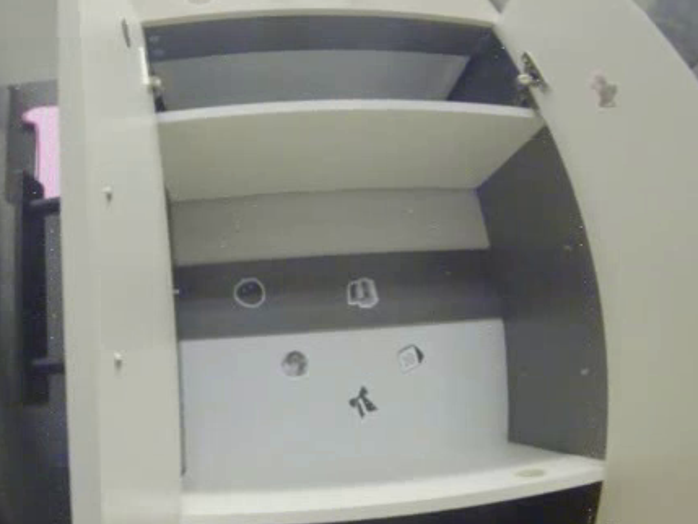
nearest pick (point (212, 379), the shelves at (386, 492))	shelves at (386, 492)
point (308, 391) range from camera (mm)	725
